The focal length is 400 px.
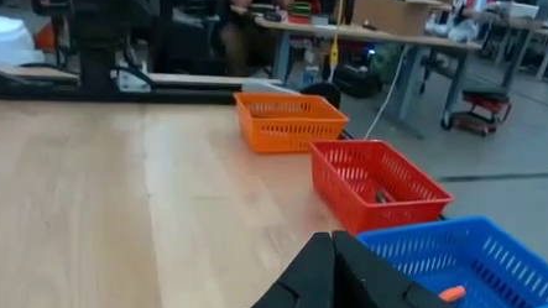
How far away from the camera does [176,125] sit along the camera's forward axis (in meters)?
0.63

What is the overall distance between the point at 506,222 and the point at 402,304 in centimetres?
250.1

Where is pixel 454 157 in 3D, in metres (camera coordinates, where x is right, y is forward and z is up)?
(1.339, 2.915, -0.029)

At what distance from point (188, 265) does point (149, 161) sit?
0.20 m

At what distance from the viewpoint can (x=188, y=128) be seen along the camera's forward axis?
63.3cm

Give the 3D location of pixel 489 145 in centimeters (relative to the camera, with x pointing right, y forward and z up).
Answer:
(178.8, 325.6, 7.1)

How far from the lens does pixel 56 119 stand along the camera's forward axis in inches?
23.45

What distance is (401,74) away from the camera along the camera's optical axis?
3412 millimetres

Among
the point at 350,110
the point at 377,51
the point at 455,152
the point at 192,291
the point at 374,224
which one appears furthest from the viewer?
the point at 377,51

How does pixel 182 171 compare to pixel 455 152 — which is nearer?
pixel 182 171

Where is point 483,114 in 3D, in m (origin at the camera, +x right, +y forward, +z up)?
(1.923, 3.626, 0.363)

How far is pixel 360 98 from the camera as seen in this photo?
12.300 feet

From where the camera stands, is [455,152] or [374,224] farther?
[455,152]

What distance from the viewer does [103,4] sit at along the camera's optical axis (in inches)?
15.51

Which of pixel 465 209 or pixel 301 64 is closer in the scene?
pixel 465 209

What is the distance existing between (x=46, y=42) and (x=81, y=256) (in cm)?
282.0

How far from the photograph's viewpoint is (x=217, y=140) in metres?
0.60

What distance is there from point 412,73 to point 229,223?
323.1 centimetres

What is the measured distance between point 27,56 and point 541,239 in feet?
9.40

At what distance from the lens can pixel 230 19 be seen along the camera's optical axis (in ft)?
10.07

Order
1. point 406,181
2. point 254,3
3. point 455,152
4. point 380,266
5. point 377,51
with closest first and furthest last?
point 380,266 → point 406,181 → point 254,3 → point 455,152 → point 377,51

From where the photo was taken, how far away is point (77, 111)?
630 millimetres

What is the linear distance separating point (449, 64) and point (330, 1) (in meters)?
1.33
